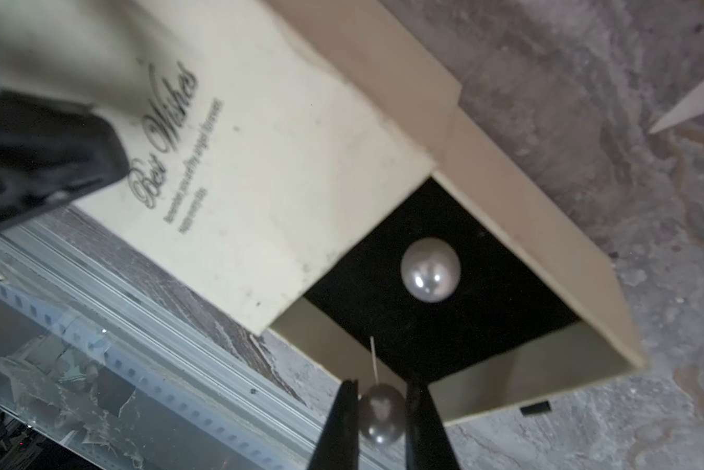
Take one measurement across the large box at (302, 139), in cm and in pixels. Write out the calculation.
Real span: about 8.3 cm
Edge pixels: (171, 272), (408, 33)
Apparent span = sqrt((408 - 171)^2 + (272 - 33)^2) = 337 px
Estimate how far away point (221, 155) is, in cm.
7.2
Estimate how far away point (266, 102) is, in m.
0.063
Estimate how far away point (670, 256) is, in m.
0.094
